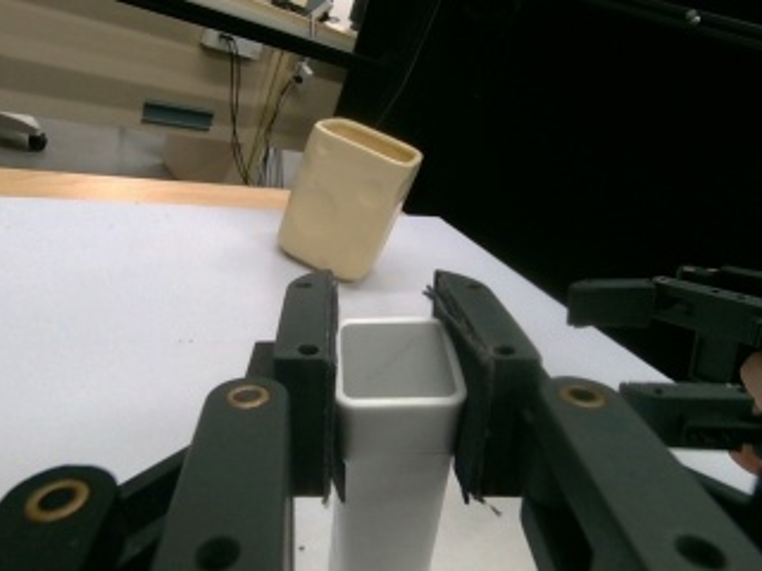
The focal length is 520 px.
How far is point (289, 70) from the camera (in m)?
1.596
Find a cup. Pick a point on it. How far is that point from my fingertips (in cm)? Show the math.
Where the fingertips would meet: at (375, 319), depth: about 11.4 cm
Cup: at (358, 172), depth: about 38.1 cm
Ahead = object depth - fingertip depth = 38.1 - 11.4 = 26.7 cm
Right of the fingertips: about 1.0 cm
Down from the fingertips: about -9.1 cm
Distance = sqrt(ahead^2 + right^2 + down^2) = sqrt(26.7^2 + 1.0^2 + (-9.1)^2) = 28.2 cm
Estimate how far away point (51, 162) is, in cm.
180.6
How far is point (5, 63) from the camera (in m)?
1.197
